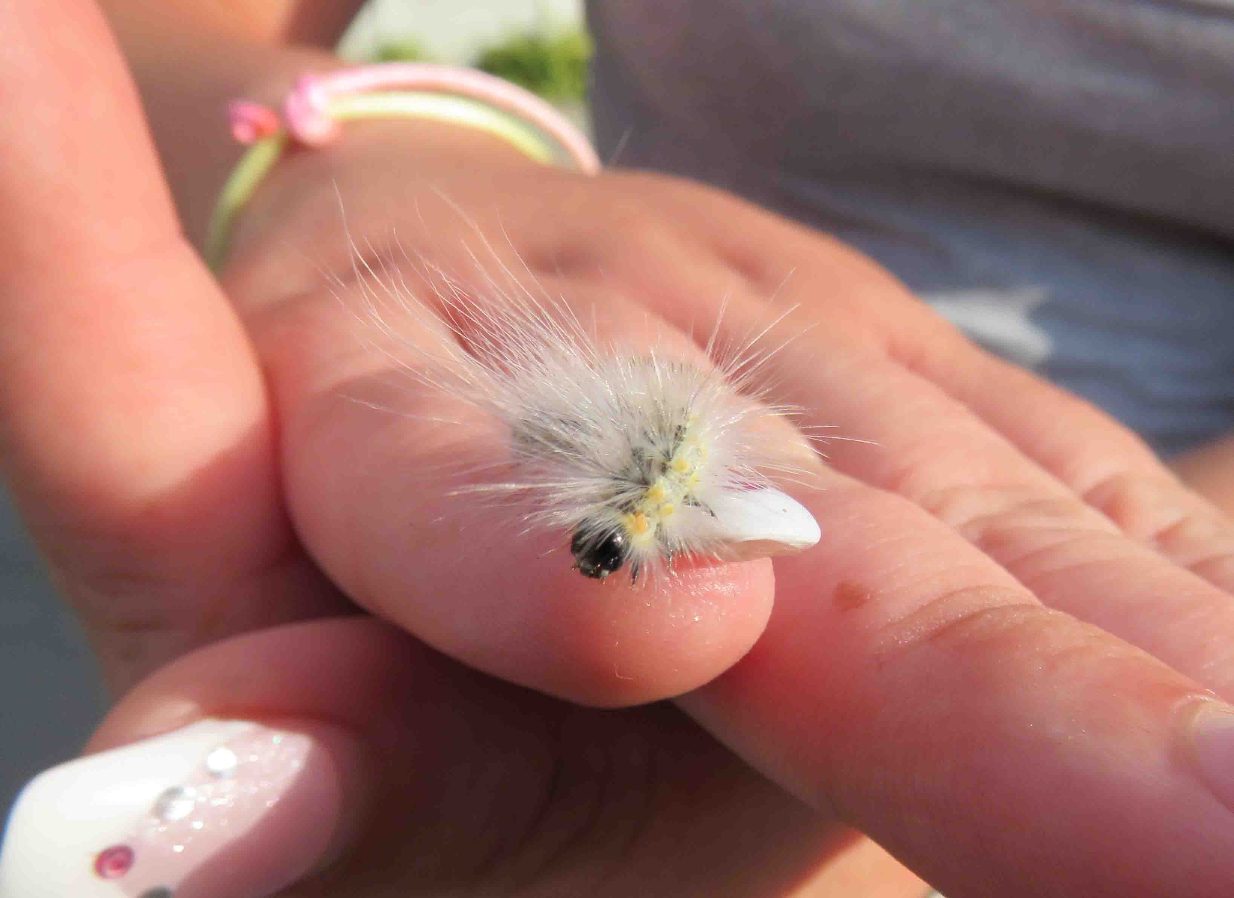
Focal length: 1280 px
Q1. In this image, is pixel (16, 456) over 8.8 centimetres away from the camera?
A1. yes

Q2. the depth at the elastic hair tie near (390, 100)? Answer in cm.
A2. 19.8 centimetres

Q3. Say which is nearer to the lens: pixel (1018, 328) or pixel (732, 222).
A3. pixel (732, 222)

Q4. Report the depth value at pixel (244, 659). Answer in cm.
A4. 11.3 centimetres

